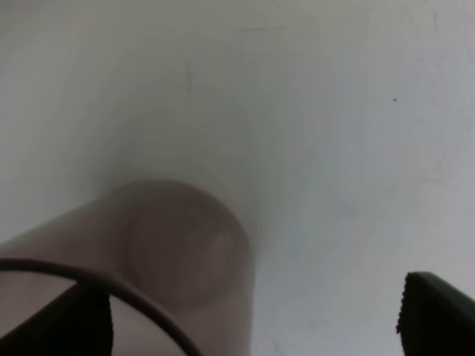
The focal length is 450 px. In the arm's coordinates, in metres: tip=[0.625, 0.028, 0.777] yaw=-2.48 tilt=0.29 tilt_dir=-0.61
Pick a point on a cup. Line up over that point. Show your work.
Cup: at (185, 256)
Going straight down, the gripper lands at: (258, 253)
Error right in the image ≈ -0.027 m
Error up in the image ≈ -0.002 m
Image right, in the arm's axes = (cos(yaw), sin(yaw)) = (cos(-2.48), sin(-2.48)) = (-0.789, -0.614)
Image up, in the arm's axes = (-sin(yaw), cos(yaw)) = (0.614, -0.789)
Move = error right × image right + error up × image up = -0.027 × (-0.789, -0.614) + (-0.002) × (0.614, -0.789) = (0.020, 0.018) m
Goal = tip + move = (0.625, 0.028) + (0.020, 0.018) = (0.645, 0.046) m
Length of the move = √(0.020² + 0.018²) = 0.027 m
Lined up before moving (within 0.02 m)? 0.027 ≥ 0.02, so no
